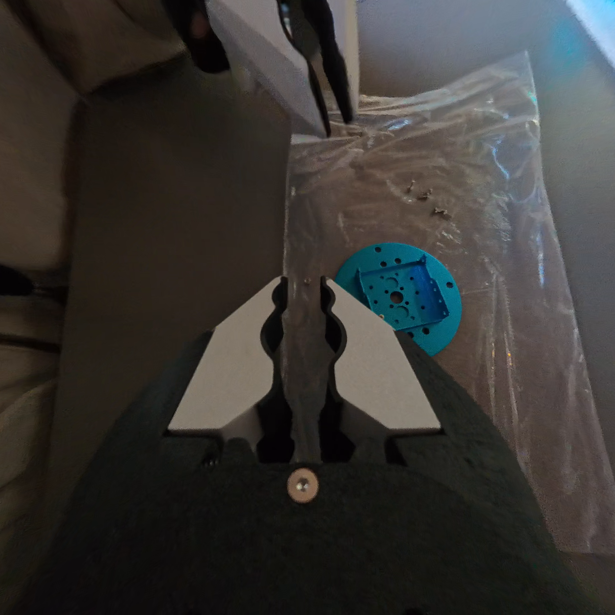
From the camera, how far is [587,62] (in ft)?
0.685

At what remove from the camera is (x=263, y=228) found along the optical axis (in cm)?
18.6

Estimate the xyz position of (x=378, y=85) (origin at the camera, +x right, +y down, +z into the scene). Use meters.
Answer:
(0.060, -0.187, 0.217)

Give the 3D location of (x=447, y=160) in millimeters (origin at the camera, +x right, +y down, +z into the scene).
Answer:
(104, -109, 191)

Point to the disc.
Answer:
(429, 342)

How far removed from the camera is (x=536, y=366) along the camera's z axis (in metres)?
0.149

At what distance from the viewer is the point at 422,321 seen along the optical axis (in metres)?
0.156

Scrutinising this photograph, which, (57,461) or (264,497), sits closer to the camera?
(264,497)

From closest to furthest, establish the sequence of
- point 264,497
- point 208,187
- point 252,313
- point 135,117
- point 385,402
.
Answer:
point 264,497, point 385,402, point 252,313, point 208,187, point 135,117

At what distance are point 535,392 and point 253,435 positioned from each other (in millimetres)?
162

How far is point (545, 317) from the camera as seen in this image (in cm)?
15.6

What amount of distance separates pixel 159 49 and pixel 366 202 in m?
0.245

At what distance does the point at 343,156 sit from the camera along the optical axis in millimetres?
199

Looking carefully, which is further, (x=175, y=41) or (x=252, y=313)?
(x=175, y=41)

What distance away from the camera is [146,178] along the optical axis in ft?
0.672

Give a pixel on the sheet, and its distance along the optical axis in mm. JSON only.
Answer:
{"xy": [466, 166], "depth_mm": 189}

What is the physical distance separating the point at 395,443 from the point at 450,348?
11.4 cm

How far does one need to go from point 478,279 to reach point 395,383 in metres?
0.130

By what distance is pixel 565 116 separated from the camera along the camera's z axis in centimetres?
19.6

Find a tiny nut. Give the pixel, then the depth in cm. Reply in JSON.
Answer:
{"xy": [307, 281], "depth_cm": 17.2}
